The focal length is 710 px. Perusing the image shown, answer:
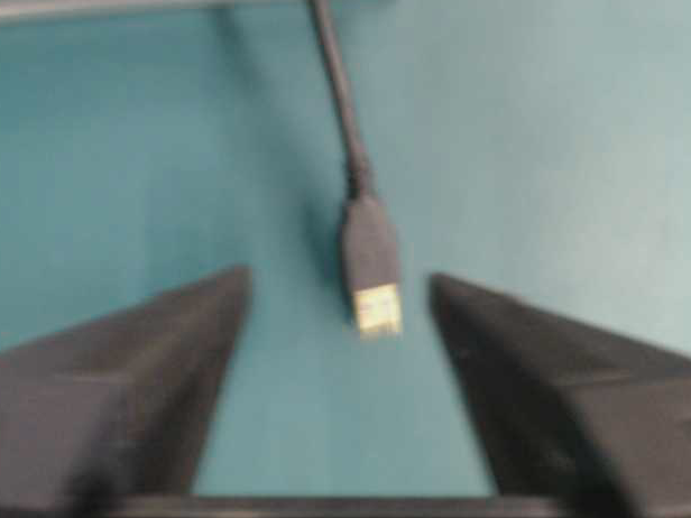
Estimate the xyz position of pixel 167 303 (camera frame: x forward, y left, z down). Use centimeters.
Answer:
(13.5, 3.4, 0.8)

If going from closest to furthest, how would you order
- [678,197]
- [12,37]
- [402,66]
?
[12,37] → [402,66] → [678,197]

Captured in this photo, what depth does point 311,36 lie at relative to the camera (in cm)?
21.4

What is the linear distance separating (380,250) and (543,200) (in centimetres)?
6.4

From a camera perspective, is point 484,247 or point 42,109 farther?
point 484,247

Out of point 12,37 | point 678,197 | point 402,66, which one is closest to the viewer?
point 12,37

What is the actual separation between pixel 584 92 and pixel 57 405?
0.196 meters

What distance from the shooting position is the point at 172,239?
0.207m

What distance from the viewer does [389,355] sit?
0.723ft

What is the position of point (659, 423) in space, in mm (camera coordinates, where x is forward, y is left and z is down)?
(89, -39, 20)

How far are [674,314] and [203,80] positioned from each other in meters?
0.170

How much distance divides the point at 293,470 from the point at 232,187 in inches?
3.42

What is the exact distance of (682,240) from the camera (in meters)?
0.240

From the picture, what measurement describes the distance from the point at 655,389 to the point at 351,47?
0.154 meters

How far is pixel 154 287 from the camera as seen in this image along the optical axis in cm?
20.6

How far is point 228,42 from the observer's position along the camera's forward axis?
20.9cm

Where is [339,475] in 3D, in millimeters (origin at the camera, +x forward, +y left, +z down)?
(218, 2, 66)

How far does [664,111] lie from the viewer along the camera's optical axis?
0.238 metres

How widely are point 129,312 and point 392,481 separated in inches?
4.81

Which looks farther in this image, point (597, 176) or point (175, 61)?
point (597, 176)

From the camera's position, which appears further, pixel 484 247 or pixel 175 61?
pixel 484 247

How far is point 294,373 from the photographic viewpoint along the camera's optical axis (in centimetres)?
21.5

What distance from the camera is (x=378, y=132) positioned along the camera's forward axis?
21.9cm
